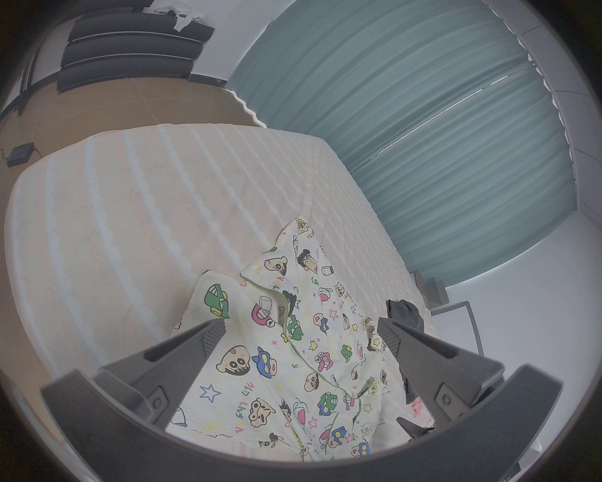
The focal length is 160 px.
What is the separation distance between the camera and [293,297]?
0.254 meters

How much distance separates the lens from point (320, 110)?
1.144 metres

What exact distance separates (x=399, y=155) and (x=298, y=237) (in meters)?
1.267

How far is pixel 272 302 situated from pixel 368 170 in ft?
4.491

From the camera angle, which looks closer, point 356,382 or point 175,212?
point 175,212

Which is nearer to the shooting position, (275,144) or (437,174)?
(275,144)

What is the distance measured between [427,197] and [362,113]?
881mm

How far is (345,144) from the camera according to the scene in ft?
3.983

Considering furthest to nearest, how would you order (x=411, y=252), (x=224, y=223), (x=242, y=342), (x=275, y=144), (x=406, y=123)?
(x=411, y=252), (x=406, y=123), (x=275, y=144), (x=224, y=223), (x=242, y=342)

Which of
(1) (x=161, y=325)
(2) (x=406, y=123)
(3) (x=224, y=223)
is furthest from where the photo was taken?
(2) (x=406, y=123)

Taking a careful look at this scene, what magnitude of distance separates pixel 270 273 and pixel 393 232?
152.1 centimetres

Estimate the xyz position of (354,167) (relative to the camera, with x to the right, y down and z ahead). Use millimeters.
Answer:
(460, -628, 1279)

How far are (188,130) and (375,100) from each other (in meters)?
1.343

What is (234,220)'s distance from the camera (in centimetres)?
28.2

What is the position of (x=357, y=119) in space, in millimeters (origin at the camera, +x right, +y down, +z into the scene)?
(455, -974, 1070)

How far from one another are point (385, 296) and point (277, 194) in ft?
1.978

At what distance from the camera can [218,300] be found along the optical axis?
0.189 m

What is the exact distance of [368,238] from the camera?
776mm

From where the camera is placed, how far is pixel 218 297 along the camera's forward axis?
19.1 cm

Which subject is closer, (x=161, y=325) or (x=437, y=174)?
(x=161, y=325)

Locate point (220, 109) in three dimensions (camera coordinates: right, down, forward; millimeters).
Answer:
(-725, -1201, 1127)

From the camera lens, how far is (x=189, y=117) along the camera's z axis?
85.3 cm

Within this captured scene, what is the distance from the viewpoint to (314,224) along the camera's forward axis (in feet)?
1.514
